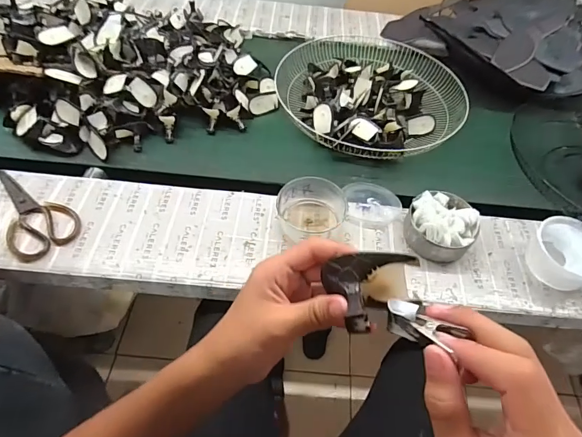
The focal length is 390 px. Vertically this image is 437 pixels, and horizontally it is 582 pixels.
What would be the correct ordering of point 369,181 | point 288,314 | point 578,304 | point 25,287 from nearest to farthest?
point 288,314, point 578,304, point 369,181, point 25,287

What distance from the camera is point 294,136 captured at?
0.87m

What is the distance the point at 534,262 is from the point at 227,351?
595 mm

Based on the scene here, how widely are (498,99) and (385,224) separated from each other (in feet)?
1.82

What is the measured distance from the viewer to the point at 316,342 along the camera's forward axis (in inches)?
57.00

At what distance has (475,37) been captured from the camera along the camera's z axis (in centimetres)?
99.4

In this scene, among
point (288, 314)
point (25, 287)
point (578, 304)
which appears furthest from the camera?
point (25, 287)

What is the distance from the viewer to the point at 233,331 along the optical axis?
29.4cm

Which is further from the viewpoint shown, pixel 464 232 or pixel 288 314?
pixel 464 232

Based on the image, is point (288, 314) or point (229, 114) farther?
point (229, 114)

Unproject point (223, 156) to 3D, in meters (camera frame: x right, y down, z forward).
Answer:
(-0.145, -0.136, 0.852)

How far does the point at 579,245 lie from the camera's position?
0.64 m

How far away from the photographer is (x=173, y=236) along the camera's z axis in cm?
67.6

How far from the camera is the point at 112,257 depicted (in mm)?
651

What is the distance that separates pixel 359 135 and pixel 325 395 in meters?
1.03

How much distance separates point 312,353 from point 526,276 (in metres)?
0.94

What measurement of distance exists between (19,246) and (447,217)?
71.0cm

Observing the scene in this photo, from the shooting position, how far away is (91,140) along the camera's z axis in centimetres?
80.0

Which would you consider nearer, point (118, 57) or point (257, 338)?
point (257, 338)

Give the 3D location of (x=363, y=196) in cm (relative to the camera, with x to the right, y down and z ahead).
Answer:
(14.2, -4.2, 75.1)

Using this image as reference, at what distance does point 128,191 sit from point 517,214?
0.79m

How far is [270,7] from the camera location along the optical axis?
121.2 centimetres

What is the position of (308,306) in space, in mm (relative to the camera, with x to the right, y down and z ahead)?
(13, 62, 281)
